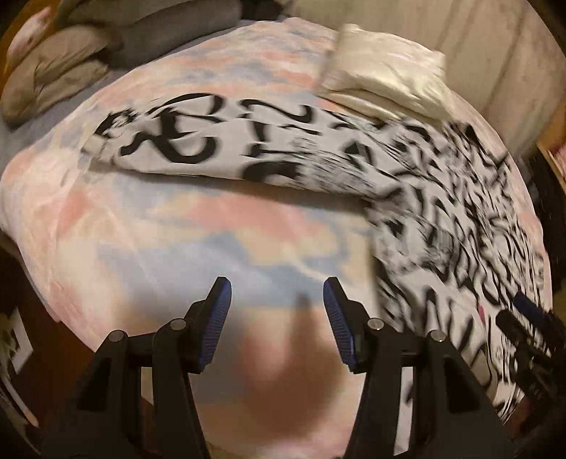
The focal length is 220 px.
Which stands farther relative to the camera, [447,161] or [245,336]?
[447,161]

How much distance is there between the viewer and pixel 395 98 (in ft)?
1.123

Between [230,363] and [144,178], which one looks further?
[144,178]

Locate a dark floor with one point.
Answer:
(48, 345)

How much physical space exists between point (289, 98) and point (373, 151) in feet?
0.567

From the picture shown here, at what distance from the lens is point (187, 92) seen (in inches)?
11.20

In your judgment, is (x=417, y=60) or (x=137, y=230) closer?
(x=137, y=230)

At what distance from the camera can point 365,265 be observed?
0.208 meters

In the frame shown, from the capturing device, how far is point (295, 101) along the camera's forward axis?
0.339m

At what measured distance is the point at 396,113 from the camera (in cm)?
36.3

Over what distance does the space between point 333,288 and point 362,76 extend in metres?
0.417

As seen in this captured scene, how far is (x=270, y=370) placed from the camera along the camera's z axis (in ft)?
0.479

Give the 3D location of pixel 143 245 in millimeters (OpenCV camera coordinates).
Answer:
(-125, 15, 169)

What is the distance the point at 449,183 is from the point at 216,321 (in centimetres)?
45.2

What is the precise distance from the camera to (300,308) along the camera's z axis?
6.88 inches

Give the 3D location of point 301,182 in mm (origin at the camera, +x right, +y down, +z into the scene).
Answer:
(17, -44, 204)

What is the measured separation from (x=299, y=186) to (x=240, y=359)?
16.0cm

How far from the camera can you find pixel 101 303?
0.134 metres
